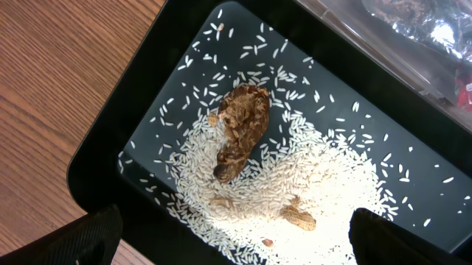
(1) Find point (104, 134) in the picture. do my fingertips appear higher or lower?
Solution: lower
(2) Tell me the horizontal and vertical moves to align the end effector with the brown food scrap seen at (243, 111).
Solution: 5 millimetres to the right / 16 millimetres up
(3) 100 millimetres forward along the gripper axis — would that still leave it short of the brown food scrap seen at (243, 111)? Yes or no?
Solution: no
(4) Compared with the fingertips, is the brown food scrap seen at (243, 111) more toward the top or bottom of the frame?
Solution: top
